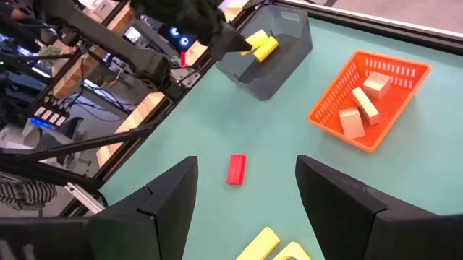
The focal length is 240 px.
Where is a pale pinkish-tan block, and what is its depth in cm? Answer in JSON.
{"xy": [349, 115], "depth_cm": 38.1}
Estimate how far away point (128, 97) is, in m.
2.084
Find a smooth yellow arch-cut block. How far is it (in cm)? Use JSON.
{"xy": [256, 40], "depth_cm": 50.7}
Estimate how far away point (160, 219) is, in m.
0.061
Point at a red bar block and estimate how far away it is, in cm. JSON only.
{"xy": [235, 176], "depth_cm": 46.4}
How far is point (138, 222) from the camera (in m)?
0.052
